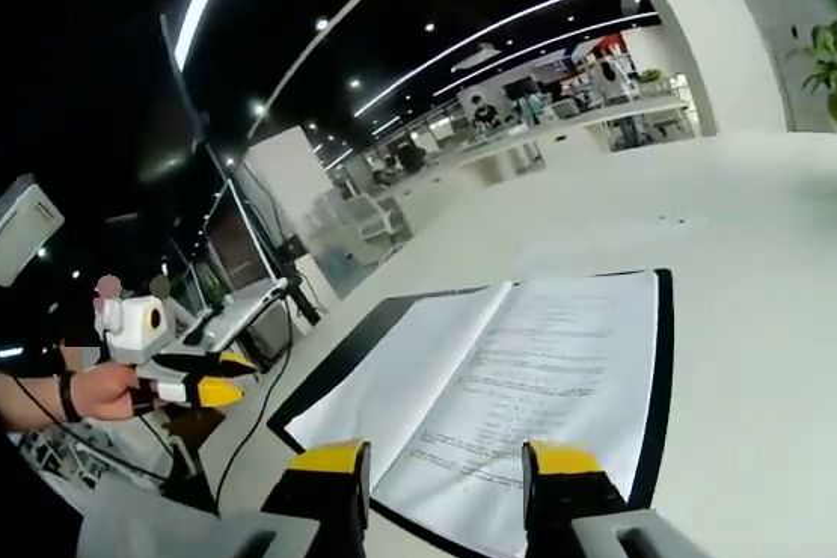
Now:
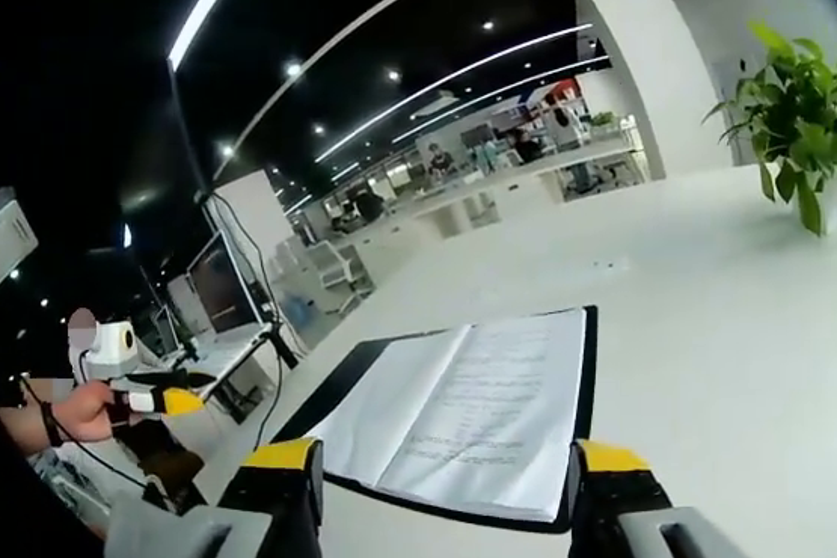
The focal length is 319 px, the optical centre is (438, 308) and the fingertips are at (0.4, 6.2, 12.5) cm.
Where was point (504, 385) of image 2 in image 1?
[551, 369]
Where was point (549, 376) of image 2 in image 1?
[613, 358]
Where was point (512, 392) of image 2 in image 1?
[561, 381]
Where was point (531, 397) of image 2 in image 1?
[587, 389]
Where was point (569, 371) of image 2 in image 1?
[640, 350]
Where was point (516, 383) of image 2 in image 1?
[567, 368]
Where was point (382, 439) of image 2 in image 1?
[387, 430]
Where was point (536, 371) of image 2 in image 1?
[595, 352]
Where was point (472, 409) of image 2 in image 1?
[505, 401]
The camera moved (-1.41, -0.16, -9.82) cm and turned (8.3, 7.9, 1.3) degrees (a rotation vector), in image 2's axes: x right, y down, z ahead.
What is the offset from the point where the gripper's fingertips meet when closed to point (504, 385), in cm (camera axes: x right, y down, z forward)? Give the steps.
Same point in image 1: (551, 369)
Lens distortion: small
With the camera's turn undone = (551, 369) rotated by (-8.3, -7.9, -1.3) degrees = (509, 413)
Parallax in y = 413 - 385 = 28 px
Pixels from centre = 413 - 308 = 105 px
Depth = (focal length · move down - pixels from centre · move ahead) / parallax = (319 · (-0.16) - 105 · (-9.82)) / 28 = (-51.04 - (-1031.1)) / 28 = 980.06 / 28 = 35.0 cm
Right of the camera ≈ 7.4 cm
Down from the camera ≈ 8.7 cm
From the fingertips = (right, down, depth) - fingertips = (7.4, 8.7, 35.0) - (0.4, 6.2, 12.5) = (7.0, 2.5, 22.5) cm
Between the fingers? no
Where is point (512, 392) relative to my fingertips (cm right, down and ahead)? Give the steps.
Same point in image 1: (561, 381)
Lens distortion: small
With the camera's turn undone = (561, 381) rotated by (-8.3, -7.9, -1.3) degrees = (519, 425)
Parallax in y = 425 - 392 = 33 px
Pixels from centre = 425 - 308 = 117 px
Depth = (focal length · move down - pixels from centre · move ahead) / parallax = (319 · (-0.16) - 117 · (-9.82)) / 33 = (-51.04 - (-1148.94)) / 33 = 1097.9 / 33 = 33.3 cm
Right of the camera ≈ 8.0 cm
Down from the camera ≈ 9.2 cm
From the fingertips = (right, down, depth) - fingertips = (8.0, 9.2, 33.3) - (0.4, 6.2, 12.5) = (7.6, 3.0, 20.8) cm
Between the fingers? no
